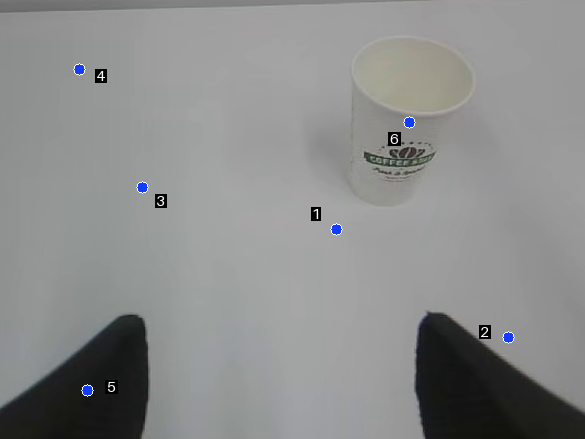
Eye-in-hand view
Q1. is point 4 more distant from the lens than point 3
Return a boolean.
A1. True

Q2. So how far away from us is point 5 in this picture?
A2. 8.3 cm.

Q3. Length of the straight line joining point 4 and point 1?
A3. 31.7 cm.

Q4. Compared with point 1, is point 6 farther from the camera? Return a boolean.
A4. False

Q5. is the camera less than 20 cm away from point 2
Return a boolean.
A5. False

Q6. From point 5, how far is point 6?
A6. 31.6 cm.

